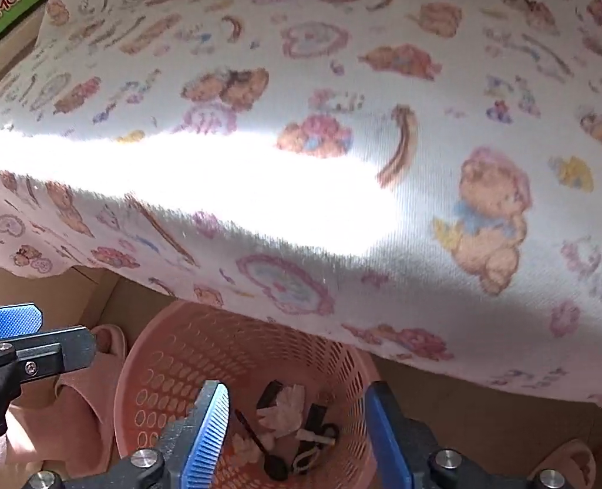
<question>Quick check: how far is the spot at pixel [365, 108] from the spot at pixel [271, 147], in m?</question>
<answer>The distance is about 0.036 m.</answer>
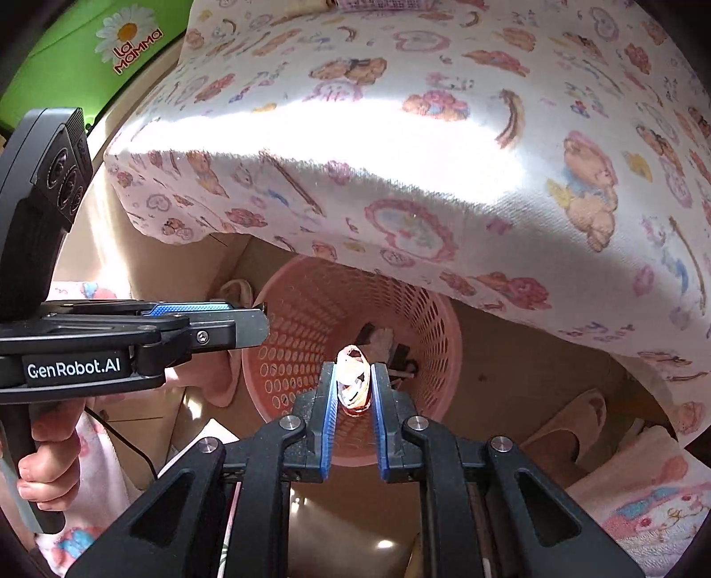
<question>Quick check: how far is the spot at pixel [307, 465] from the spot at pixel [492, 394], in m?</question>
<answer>The distance is about 0.448 m.</answer>
